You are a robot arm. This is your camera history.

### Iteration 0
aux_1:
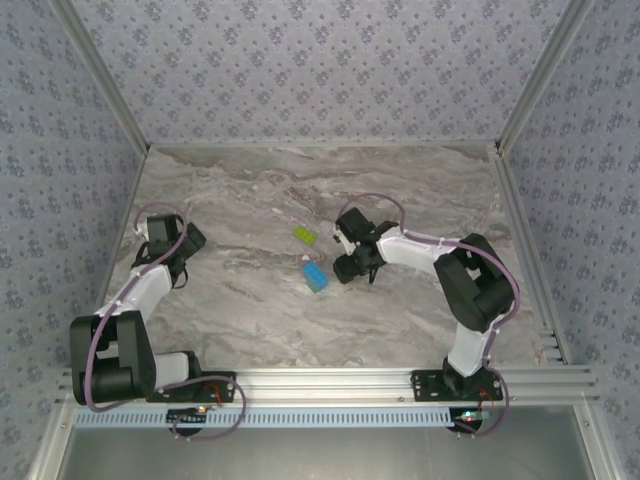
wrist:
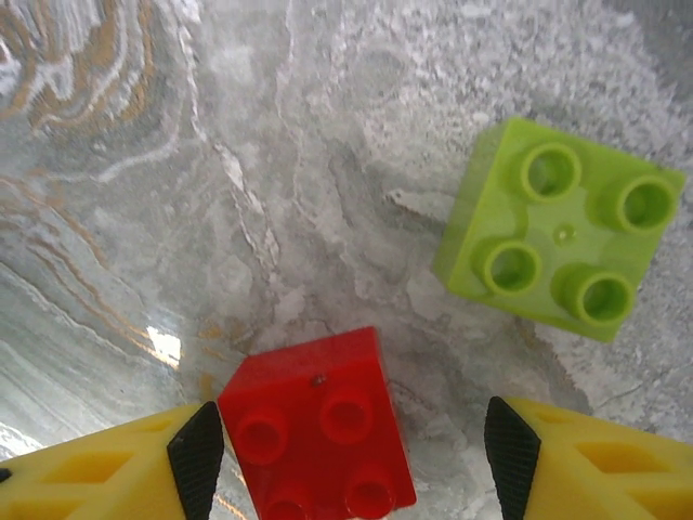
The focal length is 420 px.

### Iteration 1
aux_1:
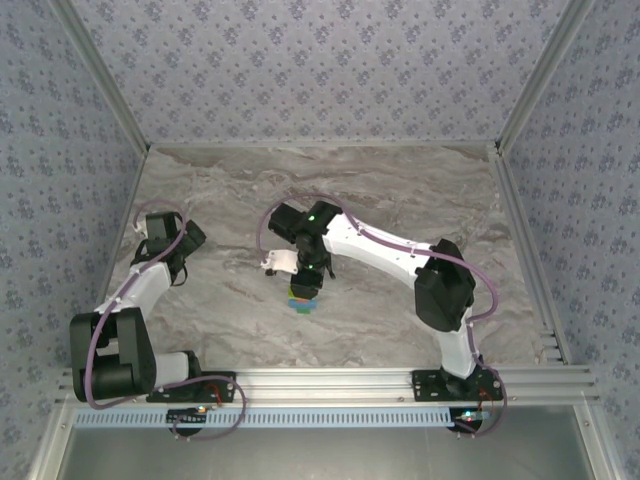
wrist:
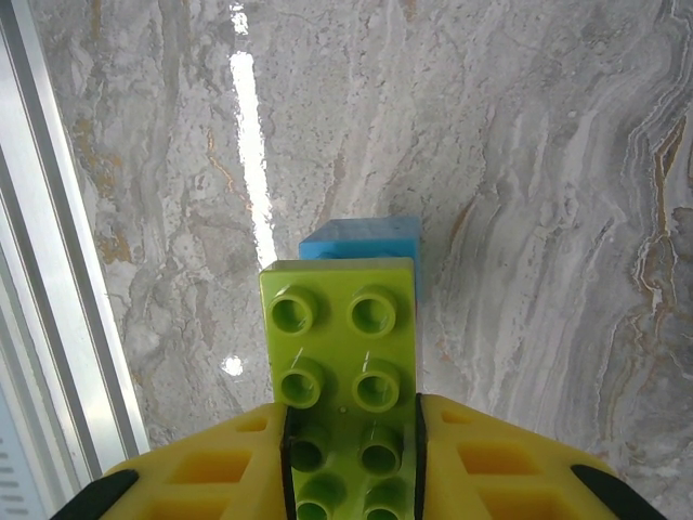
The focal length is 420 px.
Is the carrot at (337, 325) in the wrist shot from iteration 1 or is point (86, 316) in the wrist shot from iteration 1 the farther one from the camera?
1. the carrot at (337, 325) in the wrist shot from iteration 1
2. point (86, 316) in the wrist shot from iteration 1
2
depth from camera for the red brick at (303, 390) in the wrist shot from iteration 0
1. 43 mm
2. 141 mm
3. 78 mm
3
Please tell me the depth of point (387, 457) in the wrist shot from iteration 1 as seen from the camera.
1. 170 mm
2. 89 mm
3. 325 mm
2
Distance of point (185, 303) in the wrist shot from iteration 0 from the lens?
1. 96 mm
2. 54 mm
1
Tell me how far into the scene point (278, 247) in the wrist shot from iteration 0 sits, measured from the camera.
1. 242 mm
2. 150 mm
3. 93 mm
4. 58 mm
3
